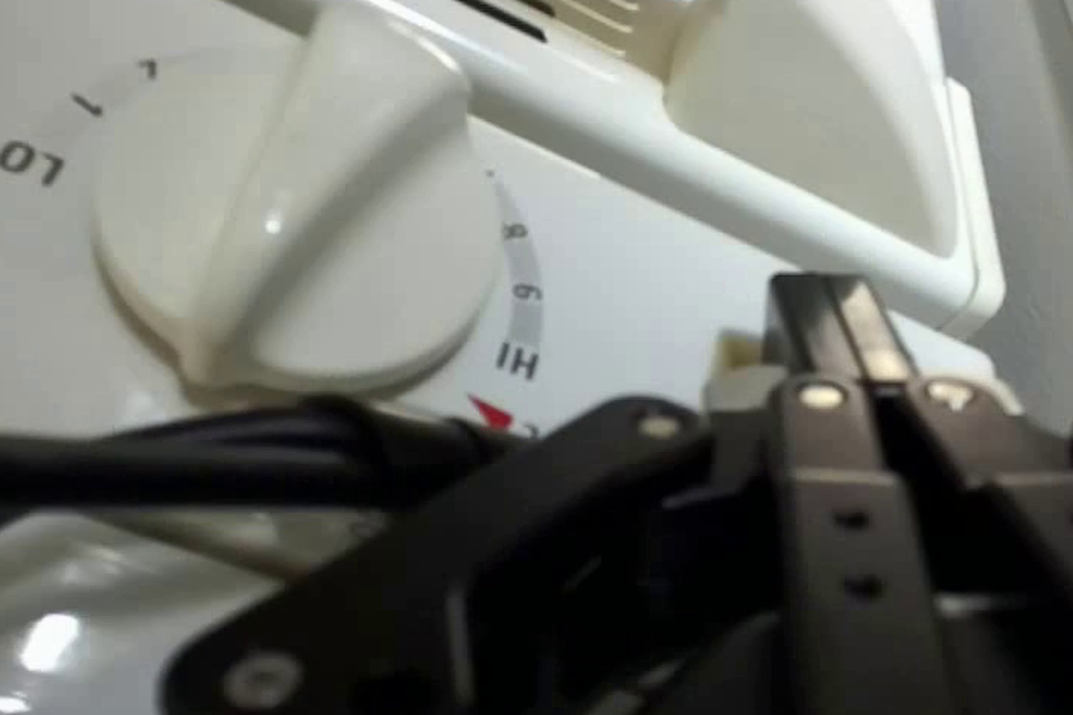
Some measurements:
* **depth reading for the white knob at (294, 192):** 5.4 inches
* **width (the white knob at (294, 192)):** 2.0 inches
